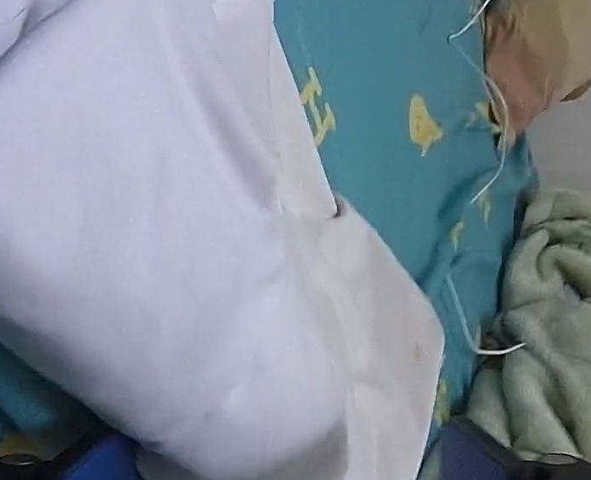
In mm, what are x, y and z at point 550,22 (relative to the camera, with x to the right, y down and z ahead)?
(431, -375, 990)

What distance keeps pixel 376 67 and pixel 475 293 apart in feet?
1.17

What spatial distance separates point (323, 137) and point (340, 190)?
3.8 cm

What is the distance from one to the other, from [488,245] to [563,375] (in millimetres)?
242

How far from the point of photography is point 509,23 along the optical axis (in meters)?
0.95

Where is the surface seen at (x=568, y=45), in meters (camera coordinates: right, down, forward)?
(0.484, -0.351, 1.036)

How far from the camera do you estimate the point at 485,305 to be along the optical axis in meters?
0.79

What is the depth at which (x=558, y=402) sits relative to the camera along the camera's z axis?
60.6cm

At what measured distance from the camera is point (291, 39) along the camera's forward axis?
1.153 ft

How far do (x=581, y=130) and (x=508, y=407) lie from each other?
1.04 m

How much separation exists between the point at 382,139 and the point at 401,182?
0.158ft

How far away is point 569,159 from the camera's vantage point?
147.9 centimetres

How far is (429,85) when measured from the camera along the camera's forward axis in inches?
23.85

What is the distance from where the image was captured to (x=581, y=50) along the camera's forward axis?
1.07 metres

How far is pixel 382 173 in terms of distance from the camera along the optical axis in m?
0.47

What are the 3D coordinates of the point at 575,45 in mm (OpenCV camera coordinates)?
(506, -360, 1050)

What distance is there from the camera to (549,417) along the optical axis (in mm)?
565
